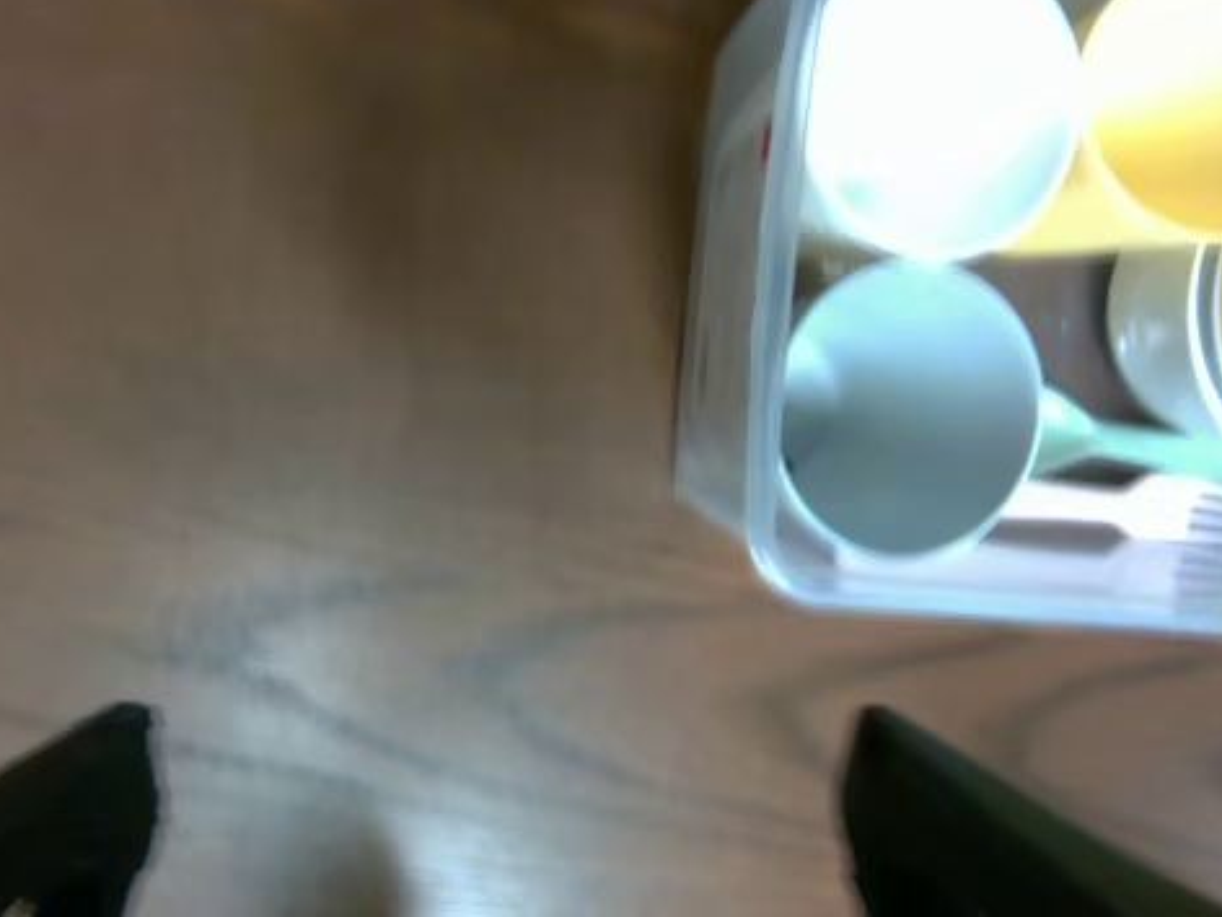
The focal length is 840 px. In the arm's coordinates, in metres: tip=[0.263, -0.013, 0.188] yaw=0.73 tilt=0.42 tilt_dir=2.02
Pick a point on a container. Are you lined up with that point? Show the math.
Container: pixel (1106, 563)
Spot straight below the gripper: (415, 515)
Offset right in the picture ~ 0.264 m
Offset up in the picture ~ -0.019 m
Picture right, in the arm's axes = (cos(yaw), sin(yaw)) = (cos(0.73), sin(0.73)) = (0.745, 0.667)
Picture up, in the arm's axes = (-sin(yaw), cos(yaw)) = (-0.667, 0.745)
Move = offset right * picture right + offset up * picture up = 0.264 * (0.745, 0.667) + (-0.019) * (-0.667, 0.745) = (0.209, 0.162) m
New position = tip + move = (0.263, -0.013) + (0.209, 0.162) = (0.472, 0.149) m
Length of the move = sqrt(0.209**2 + 0.162**2) = 0.264 m
Lined up (within 0.02 m)? 0.264 >= 0.02, so no
